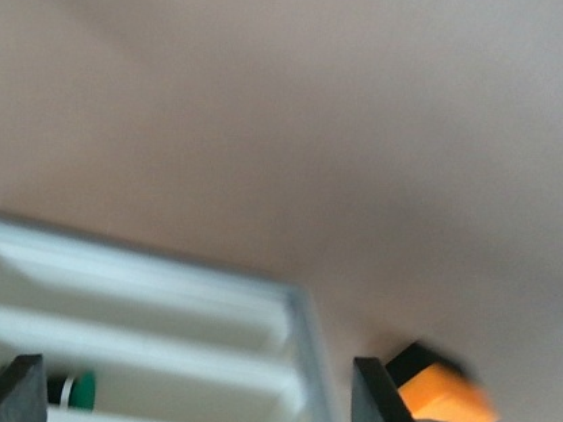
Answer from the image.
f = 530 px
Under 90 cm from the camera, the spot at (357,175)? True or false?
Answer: true
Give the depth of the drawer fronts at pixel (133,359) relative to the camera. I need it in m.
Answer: approximately 0.367 m
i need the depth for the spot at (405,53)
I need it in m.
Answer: approximately 0.349 m
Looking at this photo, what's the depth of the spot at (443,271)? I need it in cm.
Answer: approximately 47.1 cm
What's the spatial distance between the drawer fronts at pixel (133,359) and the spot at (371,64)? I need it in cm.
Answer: approximately 26.1 cm
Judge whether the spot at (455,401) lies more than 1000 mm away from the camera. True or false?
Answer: false
